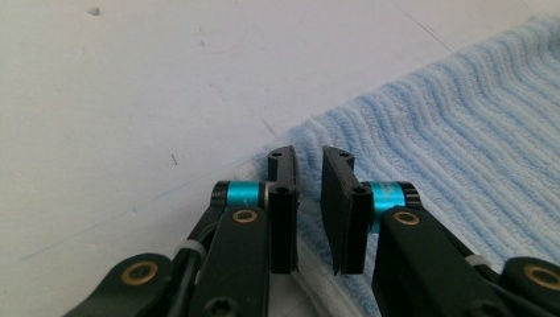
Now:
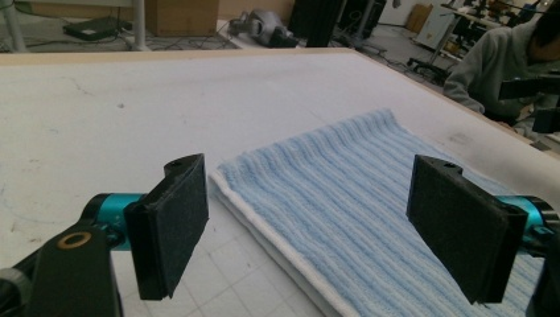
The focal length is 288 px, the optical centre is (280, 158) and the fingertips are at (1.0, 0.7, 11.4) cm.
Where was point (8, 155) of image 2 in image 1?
out of view
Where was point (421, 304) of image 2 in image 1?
out of view
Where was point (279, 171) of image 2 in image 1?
[368, 160]
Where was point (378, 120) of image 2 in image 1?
[542, 42]
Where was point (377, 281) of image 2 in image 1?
out of view
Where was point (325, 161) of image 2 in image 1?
[453, 133]
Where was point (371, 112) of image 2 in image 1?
[530, 25]
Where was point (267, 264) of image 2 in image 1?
out of view
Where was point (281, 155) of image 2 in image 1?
[375, 127]
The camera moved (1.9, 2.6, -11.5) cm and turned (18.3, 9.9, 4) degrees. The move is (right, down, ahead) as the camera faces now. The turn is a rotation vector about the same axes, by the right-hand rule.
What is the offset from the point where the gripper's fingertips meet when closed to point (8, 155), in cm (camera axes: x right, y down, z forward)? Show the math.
Match in image 1: out of view, so can't triangulate
Depth by eye ≈ 18.6 cm
Right of the camera = (x − centre x) × depth ÷ focal length = (8 − 280) × 18.6 ÷ 288 = -17.6 cm
Down from the camera = (y − centre y) × depth ÷ focal length = (155 − 158) × 18.6 ÷ 288 = -0.2 cm
Offset = (right, down, depth) − fingertips = (-17.6, -0.2, 18.6) − (1.0, 0.7, 11.4) = (-18.6, -0.9, 7.2) cm
Between the fingers? no
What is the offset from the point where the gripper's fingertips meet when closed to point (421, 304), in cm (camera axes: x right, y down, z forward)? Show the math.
Match in image 1: out of view, so can't triangulate
Depth by eye ≈ 17.6 cm
Right of the camera ≈ 8.8 cm
Down from the camera ≈ 9.0 cm
Offset = (right, down, depth) − fingertips = (8.8, 9.0, 17.6) − (1.0, 0.7, 11.4) = (7.8, 8.3, 6.2) cm
Between the fingers? no
